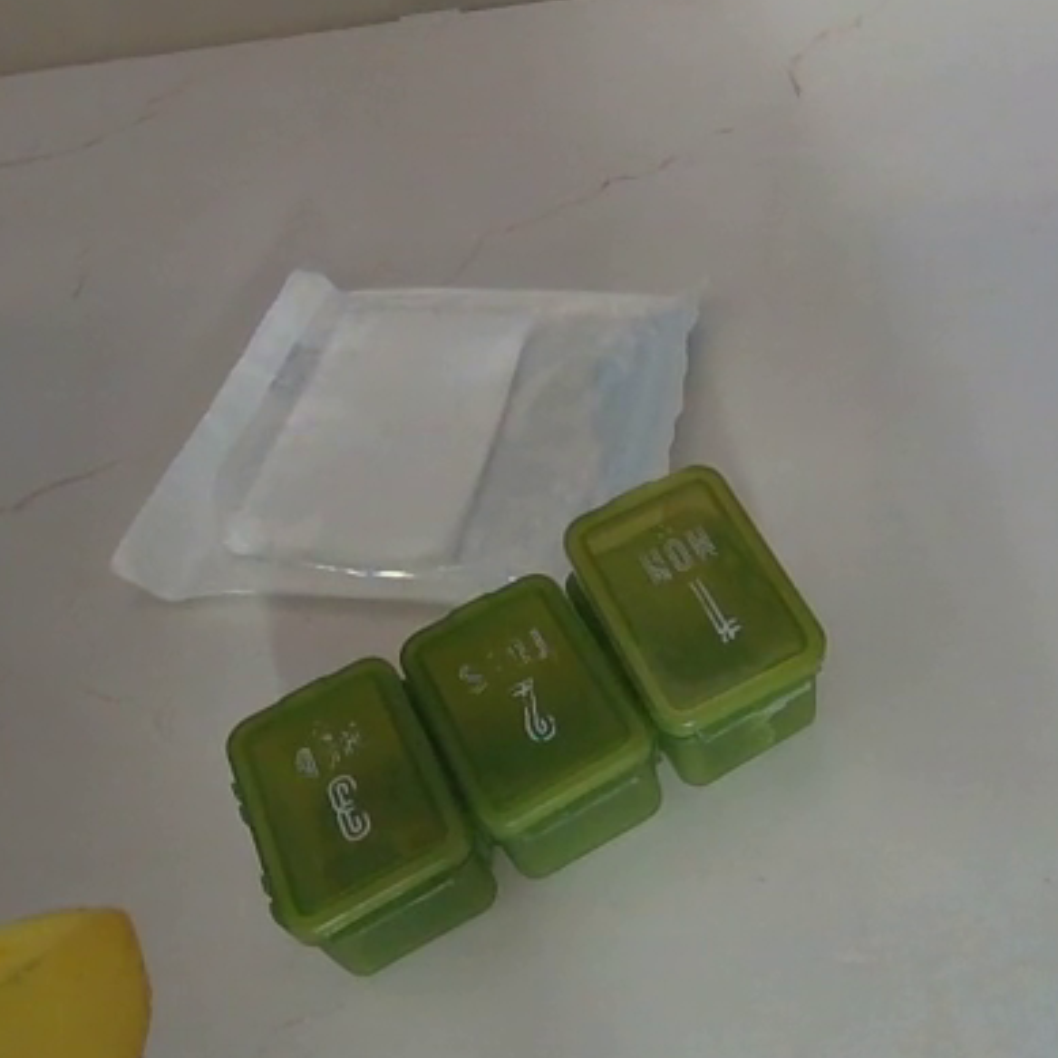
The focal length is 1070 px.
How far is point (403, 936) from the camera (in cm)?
16.0
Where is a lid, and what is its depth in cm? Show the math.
Position in the image: (692, 599)
Opposite edges: (614, 646), (771, 553)
Size in the image = √((771 - 614)² + (646 - 553)²) = 182 px
True size ≈ 2.9 cm
Depth = focal length × true size / size in the image = 1070 × 2.9 / 182 = 17.0 cm
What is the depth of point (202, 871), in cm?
18.1
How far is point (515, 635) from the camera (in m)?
0.17
